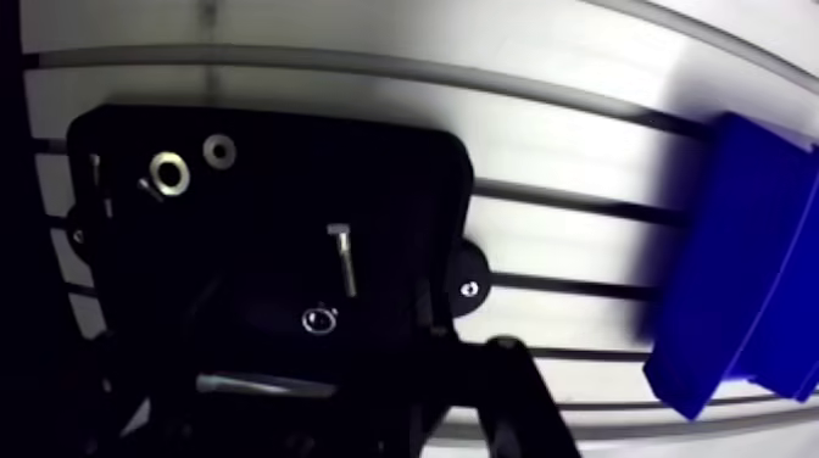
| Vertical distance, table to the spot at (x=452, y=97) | 0 cm |
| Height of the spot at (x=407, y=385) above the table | 13 cm |
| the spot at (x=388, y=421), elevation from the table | 14 cm |
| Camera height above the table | 20 cm |
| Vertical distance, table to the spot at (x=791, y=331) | 4 cm |
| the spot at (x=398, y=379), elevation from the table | 13 cm |
